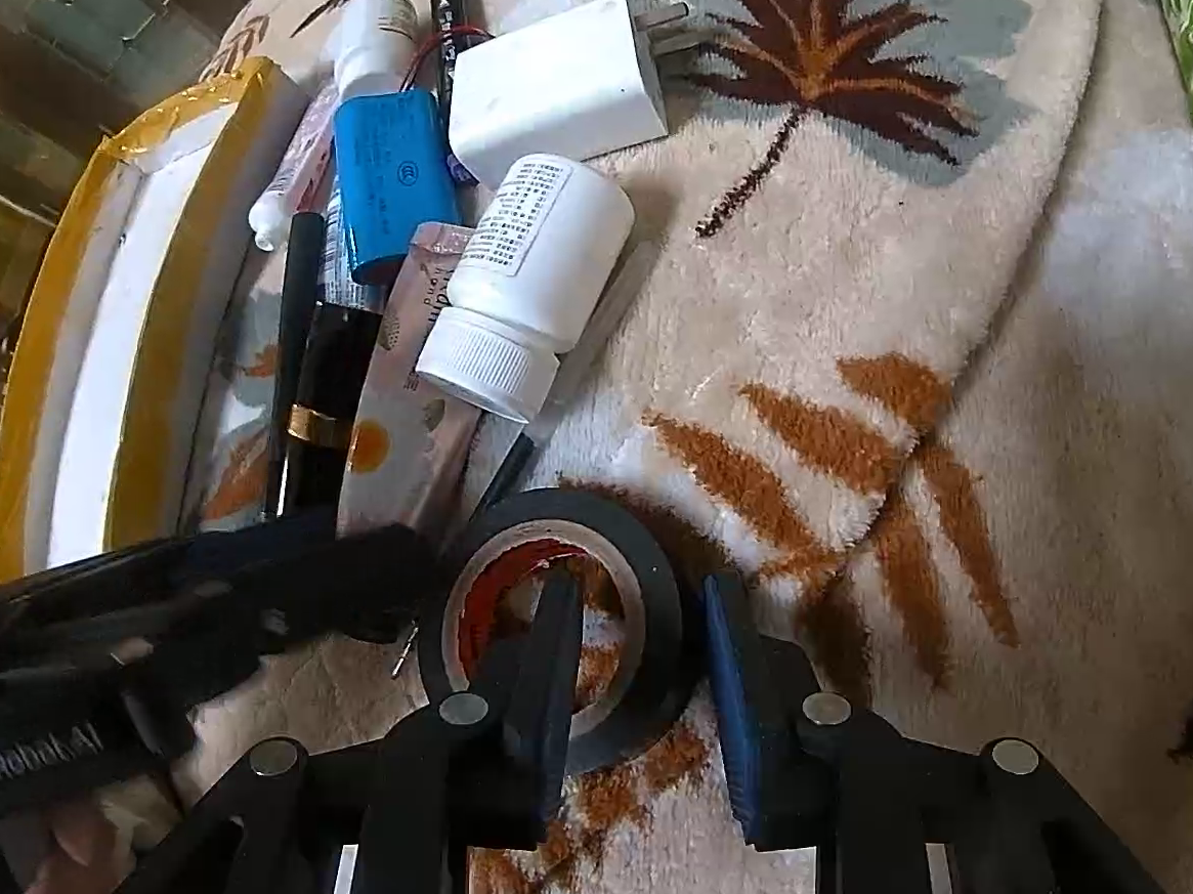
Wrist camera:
The nearer to the camera, of the blue battery and the white bottle at pixel <545, 246>, is the white bottle.
The distance of the white bottle at pixel <545, 246> from the white charger at pixel <568, 84> is about 5.0 cm.
The true width of the white bottle at pixel <545, 246> is 3.1 cm.
